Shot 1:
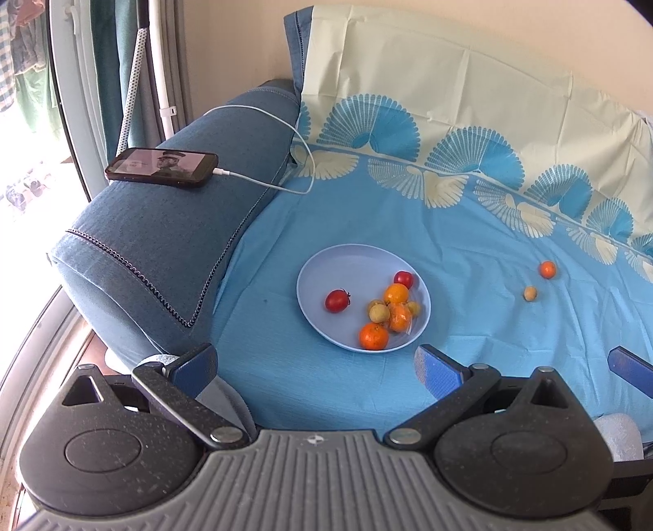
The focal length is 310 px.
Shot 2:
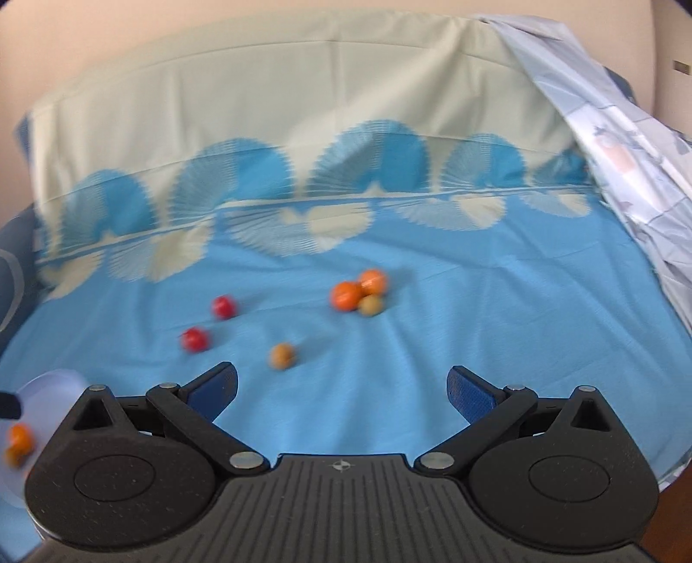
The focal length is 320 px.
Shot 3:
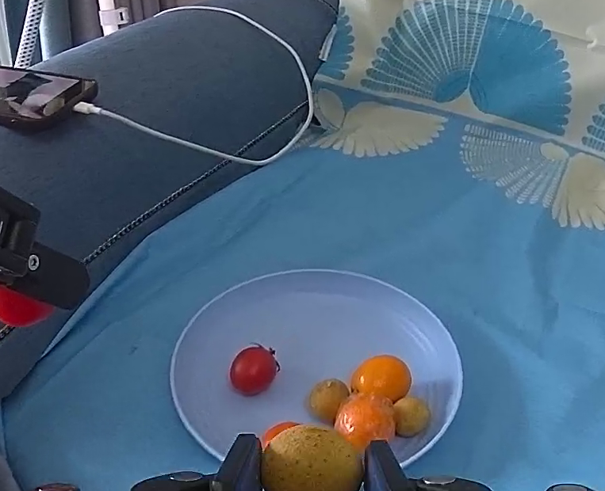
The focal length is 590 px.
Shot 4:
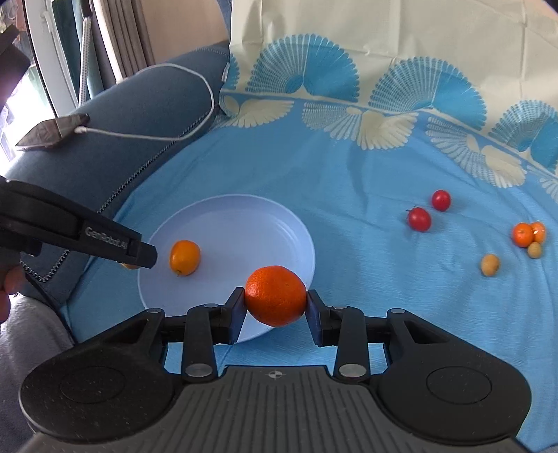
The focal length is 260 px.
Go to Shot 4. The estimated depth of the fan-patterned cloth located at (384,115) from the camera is 476 millimetres.
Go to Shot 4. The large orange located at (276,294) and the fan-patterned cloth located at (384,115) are 503 millimetres apart.
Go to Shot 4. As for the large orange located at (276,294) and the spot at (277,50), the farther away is the spot at (277,50).
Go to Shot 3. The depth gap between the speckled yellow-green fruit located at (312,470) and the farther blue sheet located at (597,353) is 298 millimetres.
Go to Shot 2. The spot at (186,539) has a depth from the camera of 34 millimetres.
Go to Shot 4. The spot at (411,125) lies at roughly 440 millimetres from the camera.
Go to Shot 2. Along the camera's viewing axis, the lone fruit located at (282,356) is 328 millimetres out.
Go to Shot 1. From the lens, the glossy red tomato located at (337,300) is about 407 millimetres away.
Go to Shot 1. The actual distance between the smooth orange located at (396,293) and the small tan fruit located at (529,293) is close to 277 millimetres.
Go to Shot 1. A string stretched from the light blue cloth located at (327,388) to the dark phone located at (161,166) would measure 357 millimetres.
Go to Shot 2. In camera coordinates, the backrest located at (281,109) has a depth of 534 millimetres.
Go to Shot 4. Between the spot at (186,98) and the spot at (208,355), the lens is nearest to the spot at (208,355).
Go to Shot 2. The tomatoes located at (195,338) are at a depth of 350 millimetres.
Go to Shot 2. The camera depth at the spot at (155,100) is 464 millimetres.
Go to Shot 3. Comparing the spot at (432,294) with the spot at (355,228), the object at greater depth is the spot at (355,228).
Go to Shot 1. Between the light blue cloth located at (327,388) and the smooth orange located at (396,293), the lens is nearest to the light blue cloth.
